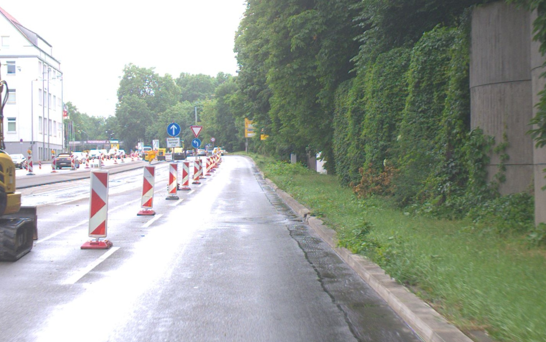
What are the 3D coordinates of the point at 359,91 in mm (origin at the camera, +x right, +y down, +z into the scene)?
(3133, -2868, 47988)

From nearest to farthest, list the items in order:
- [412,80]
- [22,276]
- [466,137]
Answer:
[22,276]
[466,137]
[412,80]

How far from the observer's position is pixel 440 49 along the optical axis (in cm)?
3235

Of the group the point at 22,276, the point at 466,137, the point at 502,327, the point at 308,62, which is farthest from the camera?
the point at 308,62

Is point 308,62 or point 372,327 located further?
point 308,62

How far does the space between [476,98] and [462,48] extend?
19.0 ft

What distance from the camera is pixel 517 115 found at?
79.6ft

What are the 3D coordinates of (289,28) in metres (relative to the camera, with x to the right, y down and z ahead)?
(0.66, -5.66, 52.68)

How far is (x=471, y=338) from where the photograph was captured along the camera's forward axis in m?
10.1

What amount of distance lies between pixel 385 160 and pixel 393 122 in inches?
42.3

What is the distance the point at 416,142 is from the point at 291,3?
80.7ft

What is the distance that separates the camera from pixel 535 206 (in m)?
22.4

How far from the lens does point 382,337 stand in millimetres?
11090

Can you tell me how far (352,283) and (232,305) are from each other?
269 cm

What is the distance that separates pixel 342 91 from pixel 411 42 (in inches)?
435

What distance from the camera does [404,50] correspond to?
3728 centimetres

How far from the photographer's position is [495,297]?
11142 millimetres

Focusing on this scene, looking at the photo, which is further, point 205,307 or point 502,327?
point 205,307

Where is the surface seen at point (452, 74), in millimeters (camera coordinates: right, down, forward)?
(4351, -2324, 32038)

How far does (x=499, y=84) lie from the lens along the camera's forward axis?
24.8 m

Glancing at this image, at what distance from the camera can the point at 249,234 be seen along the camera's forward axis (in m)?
24.9

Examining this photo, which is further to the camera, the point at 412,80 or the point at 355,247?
the point at 412,80

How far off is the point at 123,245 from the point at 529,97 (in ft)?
26.2
